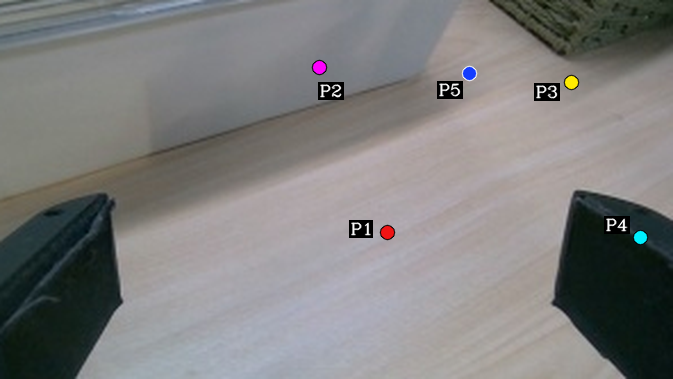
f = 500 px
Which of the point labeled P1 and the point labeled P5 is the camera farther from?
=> the point labeled P5
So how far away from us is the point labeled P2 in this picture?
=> 22.0cm
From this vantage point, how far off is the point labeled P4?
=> 7.9cm
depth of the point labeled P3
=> 31.6cm
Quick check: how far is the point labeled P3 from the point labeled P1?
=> 18.2cm
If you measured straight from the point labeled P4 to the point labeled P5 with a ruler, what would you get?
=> 23.3cm
